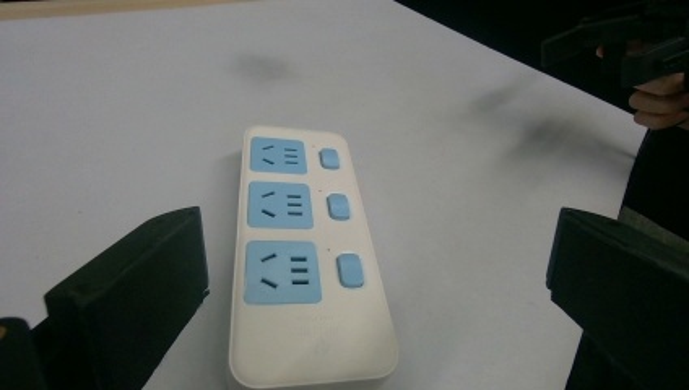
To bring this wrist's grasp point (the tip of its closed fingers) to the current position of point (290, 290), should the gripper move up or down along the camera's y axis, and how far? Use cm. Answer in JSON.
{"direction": "down", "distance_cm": 3.5}

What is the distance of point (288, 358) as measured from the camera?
0.138m

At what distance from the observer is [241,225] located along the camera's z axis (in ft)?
0.589

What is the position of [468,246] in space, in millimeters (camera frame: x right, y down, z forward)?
(86, 35, 244)

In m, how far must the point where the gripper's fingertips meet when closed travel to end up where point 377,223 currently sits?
0.129

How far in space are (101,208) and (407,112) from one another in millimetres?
271

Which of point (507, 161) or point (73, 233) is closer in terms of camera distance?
point (73, 233)

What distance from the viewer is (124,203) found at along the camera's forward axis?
20.8 cm

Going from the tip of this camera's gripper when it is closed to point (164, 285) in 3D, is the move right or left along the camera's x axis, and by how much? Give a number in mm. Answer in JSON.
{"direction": "left", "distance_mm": 45}

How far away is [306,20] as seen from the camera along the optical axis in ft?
1.544

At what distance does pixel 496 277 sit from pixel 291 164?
0.151 meters

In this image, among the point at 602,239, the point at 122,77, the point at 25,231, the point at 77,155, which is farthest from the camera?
the point at 122,77

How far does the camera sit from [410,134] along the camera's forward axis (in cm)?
33.0

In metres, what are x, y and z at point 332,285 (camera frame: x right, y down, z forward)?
(-0.006, 0.042, 0.166)

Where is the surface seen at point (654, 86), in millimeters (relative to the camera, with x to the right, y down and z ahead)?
(280, -98, 317)

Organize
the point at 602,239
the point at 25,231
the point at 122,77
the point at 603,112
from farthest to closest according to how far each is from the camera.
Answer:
the point at 603,112 > the point at 122,77 > the point at 25,231 > the point at 602,239

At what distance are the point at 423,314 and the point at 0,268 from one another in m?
0.214

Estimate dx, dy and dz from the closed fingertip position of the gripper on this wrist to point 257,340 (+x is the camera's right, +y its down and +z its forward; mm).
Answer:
(-45, 51, 27)

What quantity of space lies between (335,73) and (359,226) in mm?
238

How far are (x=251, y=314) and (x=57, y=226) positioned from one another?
0.127 m

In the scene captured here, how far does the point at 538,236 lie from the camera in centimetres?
26.7

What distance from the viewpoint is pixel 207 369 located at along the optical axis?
15.6cm

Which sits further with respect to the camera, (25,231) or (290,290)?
(25,231)

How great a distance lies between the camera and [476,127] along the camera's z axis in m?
0.367

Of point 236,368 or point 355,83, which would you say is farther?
point 355,83

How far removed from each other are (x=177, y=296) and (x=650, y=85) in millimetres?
417

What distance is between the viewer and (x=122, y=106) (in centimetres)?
26.8
